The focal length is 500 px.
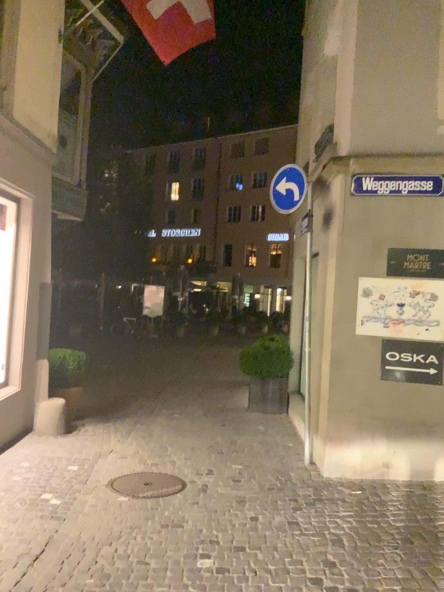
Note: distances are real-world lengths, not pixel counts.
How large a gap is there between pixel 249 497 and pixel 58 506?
5.10ft

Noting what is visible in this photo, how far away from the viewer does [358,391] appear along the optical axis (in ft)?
16.1

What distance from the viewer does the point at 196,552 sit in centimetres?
325

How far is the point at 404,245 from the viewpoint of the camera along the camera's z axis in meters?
4.76

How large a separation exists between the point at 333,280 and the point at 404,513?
2.15m

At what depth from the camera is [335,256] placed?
496 cm

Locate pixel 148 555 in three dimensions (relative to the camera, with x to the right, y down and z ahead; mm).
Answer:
(-472, 1713, 3209)

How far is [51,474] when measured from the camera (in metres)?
4.63

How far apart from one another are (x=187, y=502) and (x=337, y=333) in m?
2.11

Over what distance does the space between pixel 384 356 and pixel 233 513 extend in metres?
2.08

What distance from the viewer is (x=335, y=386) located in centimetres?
493

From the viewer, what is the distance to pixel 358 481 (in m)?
4.64

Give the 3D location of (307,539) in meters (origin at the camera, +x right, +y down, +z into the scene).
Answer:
(0.60, 1.74, 3.46)

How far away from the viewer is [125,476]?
4.62 m

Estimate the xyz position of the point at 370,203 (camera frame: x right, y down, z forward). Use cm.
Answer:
(147, -85, 491)

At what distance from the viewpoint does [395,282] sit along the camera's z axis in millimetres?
4781
